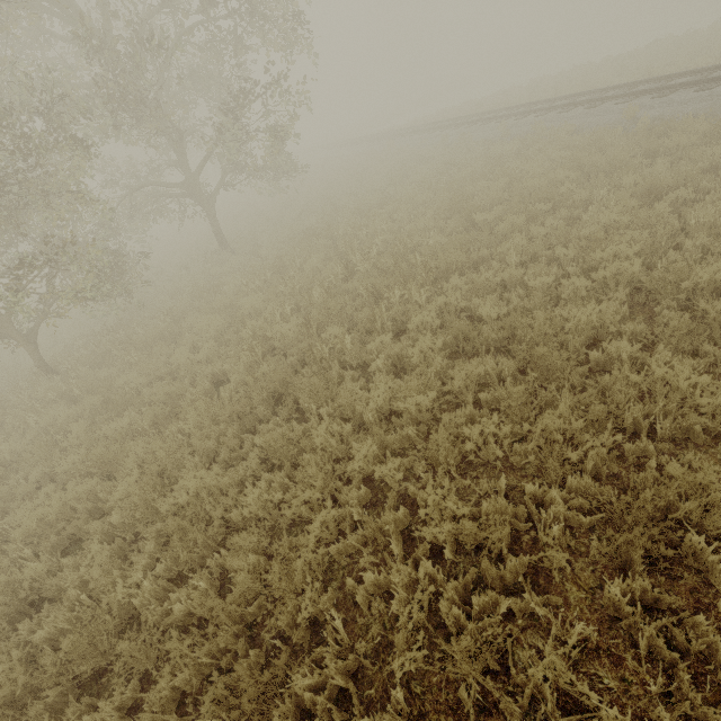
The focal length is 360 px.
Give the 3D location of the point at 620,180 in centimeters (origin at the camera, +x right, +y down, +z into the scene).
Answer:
(595, -412, 826)

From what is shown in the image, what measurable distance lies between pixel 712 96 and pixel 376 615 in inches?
606

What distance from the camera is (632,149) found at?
31.0 feet

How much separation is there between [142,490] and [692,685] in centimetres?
591

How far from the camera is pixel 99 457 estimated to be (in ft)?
21.9

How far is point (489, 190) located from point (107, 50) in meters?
11.2

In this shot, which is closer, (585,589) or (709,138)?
(585,589)

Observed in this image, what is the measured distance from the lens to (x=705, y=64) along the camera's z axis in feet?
44.2

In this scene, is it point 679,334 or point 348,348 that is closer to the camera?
point 679,334

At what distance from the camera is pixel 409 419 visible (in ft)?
16.4

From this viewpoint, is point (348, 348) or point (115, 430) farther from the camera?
point (115, 430)

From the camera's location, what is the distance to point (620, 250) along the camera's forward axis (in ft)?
19.0

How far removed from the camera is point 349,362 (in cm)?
668

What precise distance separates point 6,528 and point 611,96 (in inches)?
825

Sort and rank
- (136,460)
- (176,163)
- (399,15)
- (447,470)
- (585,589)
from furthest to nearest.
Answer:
(399,15), (176,163), (136,460), (447,470), (585,589)

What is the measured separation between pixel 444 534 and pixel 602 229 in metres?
6.91

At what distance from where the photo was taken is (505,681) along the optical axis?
2814 millimetres

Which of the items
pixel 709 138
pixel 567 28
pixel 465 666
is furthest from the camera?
pixel 567 28

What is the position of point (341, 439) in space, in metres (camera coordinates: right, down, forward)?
(-0.28, 1.20, 5.43)

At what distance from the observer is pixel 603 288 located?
6.05 m

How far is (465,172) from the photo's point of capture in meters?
12.9
